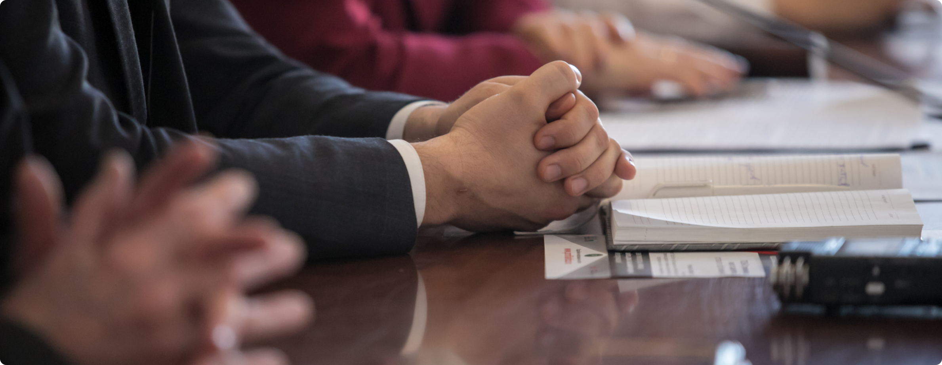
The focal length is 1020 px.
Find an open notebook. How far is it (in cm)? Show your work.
Position in the image: (760, 202)
Edges: (611, 208), (910, 196)
Span in the image = √((910 − 611)² + (208 − 196)²) = 299 px
Physical span ≈ 20.8 cm
Distance = focal length × physical span ÷ span in the image = 1020 × 20.8 ÷ 299 = 71.0 cm
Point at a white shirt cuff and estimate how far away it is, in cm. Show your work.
Position in the image: (414, 176)
Edges: (403, 140), (421, 225)
Span in the image = √((421 − 403)² + (225 − 140)²) = 87 px
Physical span ≈ 5.8 cm
Distance = focal length × physical span ÷ span in the image = 1020 × 5.8 ÷ 87 = 68.0 cm
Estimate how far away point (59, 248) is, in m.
0.46
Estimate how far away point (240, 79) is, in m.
0.90
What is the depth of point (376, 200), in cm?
66.0
